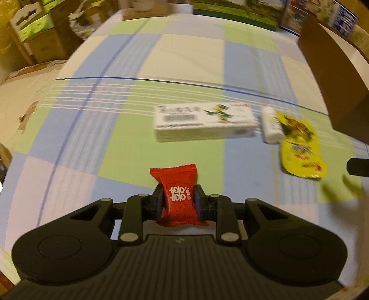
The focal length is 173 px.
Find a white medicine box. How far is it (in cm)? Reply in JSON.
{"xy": [202, 122], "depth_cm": 19.8}
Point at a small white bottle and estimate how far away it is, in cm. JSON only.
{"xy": [271, 126], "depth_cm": 20.2}
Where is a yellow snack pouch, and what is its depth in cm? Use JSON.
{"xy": [299, 150], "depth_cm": 19.6}
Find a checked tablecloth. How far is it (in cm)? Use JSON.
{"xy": [115, 129], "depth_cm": 22.3}
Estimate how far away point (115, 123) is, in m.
0.228
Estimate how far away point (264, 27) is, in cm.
39.5
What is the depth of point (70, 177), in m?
0.188
